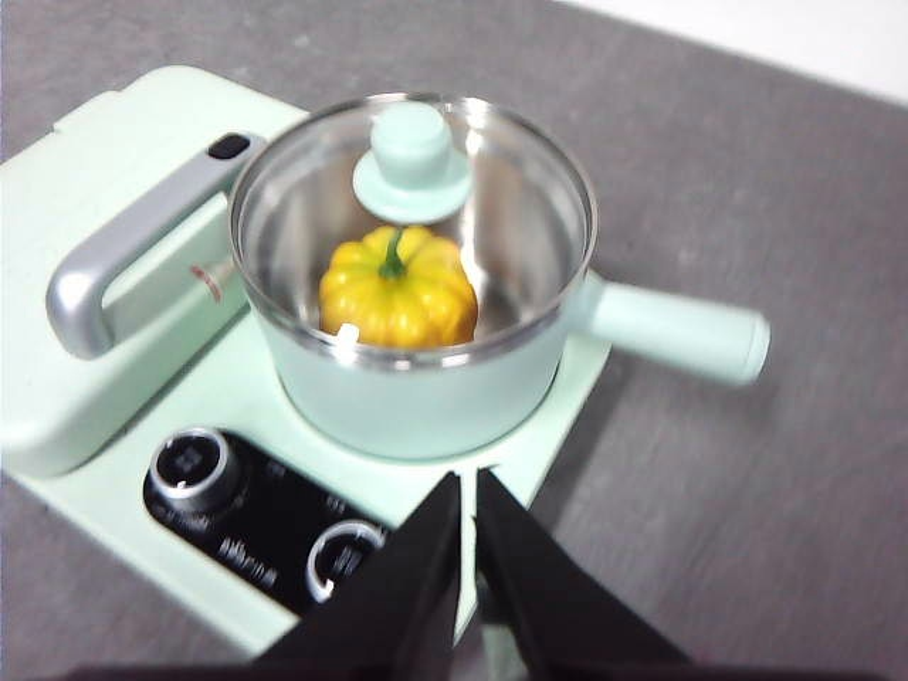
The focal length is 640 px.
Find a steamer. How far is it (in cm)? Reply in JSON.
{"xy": [413, 385], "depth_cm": 25.1}
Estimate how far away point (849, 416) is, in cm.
39.4
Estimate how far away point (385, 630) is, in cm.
7.2
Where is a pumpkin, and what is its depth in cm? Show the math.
Location: (399, 291)
Opposite edges: (319, 287), (471, 287)
Span in the image = 471 - 319 = 152 px
True span ≈ 7.4 cm
Depth = focal length × true span / span in the image = 640 × 7.4 / 152 = 31.2 cm
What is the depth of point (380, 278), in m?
0.307
